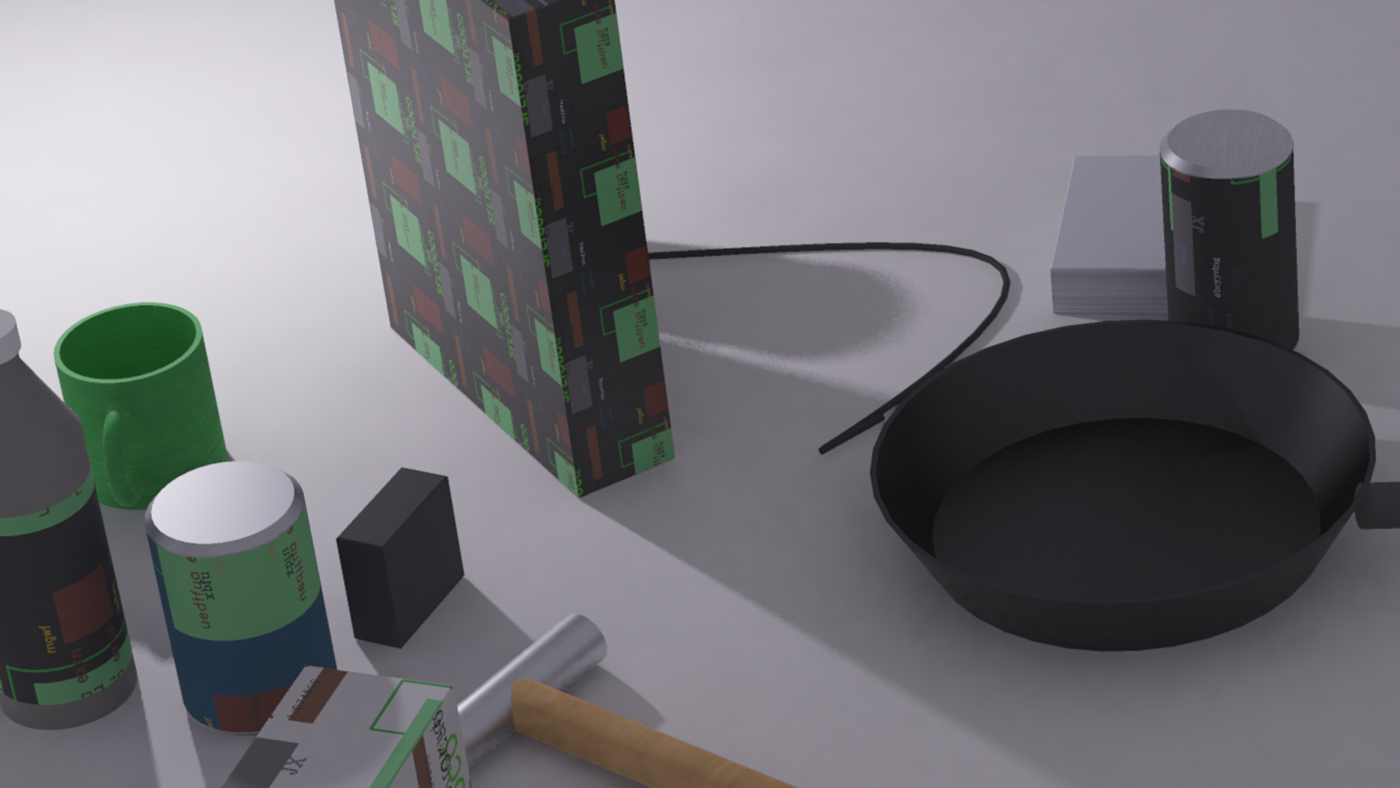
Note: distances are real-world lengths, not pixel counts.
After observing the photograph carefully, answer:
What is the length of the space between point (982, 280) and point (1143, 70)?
238mm

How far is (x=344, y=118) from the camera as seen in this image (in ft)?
7.914

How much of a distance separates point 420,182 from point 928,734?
1.386 feet

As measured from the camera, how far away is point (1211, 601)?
73.47 inches

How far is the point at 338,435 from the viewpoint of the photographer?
2.125 metres

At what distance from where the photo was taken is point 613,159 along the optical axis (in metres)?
1.972

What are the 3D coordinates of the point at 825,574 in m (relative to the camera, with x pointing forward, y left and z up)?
(1.976, -0.060, -0.087)

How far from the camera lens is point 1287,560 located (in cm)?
186.9

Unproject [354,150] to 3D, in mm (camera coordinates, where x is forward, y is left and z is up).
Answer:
(2378, 200, 141)

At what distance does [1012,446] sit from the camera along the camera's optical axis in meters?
2.044

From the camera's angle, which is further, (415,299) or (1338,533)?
(415,299)

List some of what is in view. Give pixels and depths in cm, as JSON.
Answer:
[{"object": "box", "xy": [400, 557], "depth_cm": 194.5}]

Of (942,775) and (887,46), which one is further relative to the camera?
(887,46)

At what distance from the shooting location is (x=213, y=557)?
1856mm

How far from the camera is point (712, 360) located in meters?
2.148

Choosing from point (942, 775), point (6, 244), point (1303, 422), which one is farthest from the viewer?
point (6, 244)

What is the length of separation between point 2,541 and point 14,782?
11.6 centimetres

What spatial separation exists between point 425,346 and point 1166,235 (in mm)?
397
